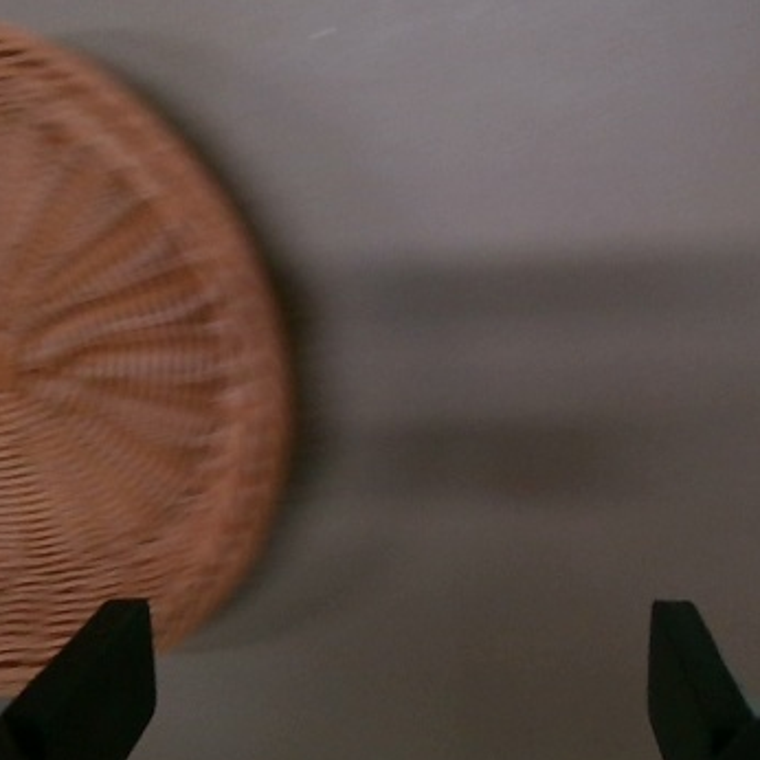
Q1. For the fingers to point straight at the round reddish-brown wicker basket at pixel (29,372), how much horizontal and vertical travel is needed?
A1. Needs 187 millimeters left and 1 millimeter up to point at the round reddish-brown wicker basket.

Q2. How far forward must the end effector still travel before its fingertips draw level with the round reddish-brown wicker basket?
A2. The round reddish-brown wicker basket is 225 millimeters ahead.

